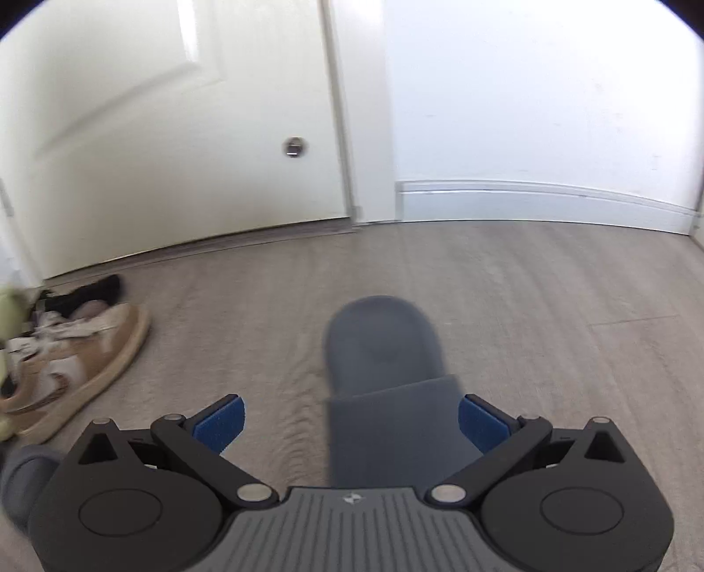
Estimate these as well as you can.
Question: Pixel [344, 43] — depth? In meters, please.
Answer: 0.305 m

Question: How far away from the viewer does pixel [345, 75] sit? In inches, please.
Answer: 13.3 in

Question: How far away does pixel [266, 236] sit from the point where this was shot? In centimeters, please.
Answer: 48.2 cm

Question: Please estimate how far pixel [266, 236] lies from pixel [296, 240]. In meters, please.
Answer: 0.057 m

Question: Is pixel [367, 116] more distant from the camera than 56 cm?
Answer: no

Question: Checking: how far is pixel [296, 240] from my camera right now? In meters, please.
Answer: 0.463 m

